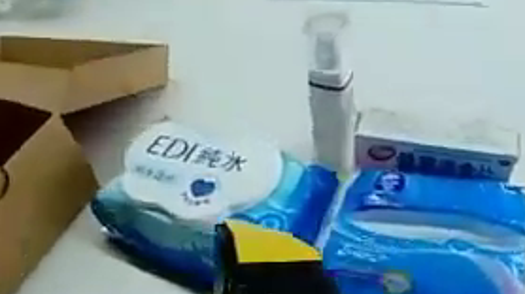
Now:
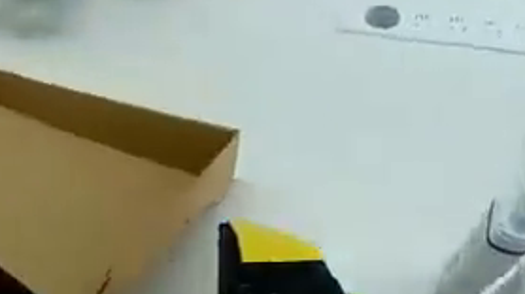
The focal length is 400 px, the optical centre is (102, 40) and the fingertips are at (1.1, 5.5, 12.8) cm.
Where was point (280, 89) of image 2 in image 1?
[215, 34]
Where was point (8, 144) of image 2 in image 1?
[21, 74]
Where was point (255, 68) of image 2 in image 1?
[201, 24]
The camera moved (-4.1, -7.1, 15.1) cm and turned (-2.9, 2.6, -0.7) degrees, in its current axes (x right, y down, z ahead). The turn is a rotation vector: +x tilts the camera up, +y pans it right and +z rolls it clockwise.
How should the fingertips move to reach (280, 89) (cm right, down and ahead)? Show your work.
In image 1: (215, 34)
Lens distortion: too large to triangulate
Depth ≈ 32.3 cm
Right of the camera ≈ 15.5 cm
Down from the camera ≈ 4.3 cm
From the fingertips = (right, down, depth) - fingertips = (15.5, 4.3, 32.3) - (1.1, 5.5, 12.8) = (14.4, -1.2, 19.5) cm
Would the fingertips close on that exact spot? no
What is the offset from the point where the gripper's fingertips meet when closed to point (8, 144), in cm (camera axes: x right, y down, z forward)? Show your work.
In image 1: (21, 74)
Lens distortion: small
With the camera's turn undone = (21, 74) rotated by (2.9, -2.6, 0.7) degrees = (2, 53)
Parallax in y = 53 - 144 = -91 px
Pixels from centre = 53 - 40 = 13 px
Depth = (focal length · move down - pixels from centre · move ahead) / parallax = (400 · (-7.1) - 13 · 15.1) / (-91) = (-2840 - 196.3) / (-91) = -3036.3 / (-91) = 33.4 cm
Right of the camera ≈ -8.2 cm
Down from the camera ≈ 9.1 cm
From the fingertips = (right, down, depth) - fingertips = (-8.2, 9.1, 33.4) - (1.1, 5.5, 12.8) = (-9.3, 3.6, 20.6) cm
Would the fingertips close on that exact spot? no
